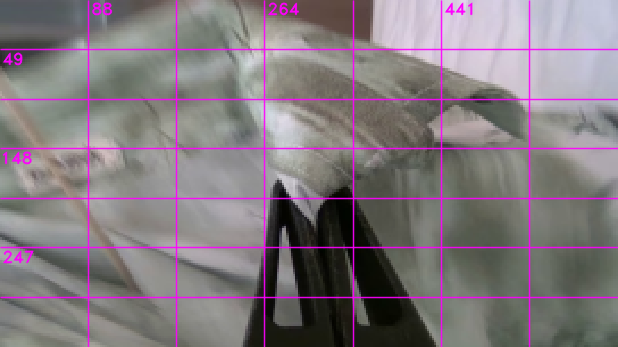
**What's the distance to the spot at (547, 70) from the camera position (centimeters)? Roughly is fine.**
39 centimeters

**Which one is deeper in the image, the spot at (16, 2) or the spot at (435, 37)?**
The spot at (16, 2)

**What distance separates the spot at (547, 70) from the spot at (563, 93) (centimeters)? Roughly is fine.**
3 centimeters

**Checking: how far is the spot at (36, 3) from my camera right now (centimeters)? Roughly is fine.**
135 centimeters

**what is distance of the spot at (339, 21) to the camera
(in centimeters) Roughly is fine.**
151 centimeters

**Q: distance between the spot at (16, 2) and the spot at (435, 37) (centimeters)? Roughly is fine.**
136 centimeters

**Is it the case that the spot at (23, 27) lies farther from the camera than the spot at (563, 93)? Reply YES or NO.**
YES

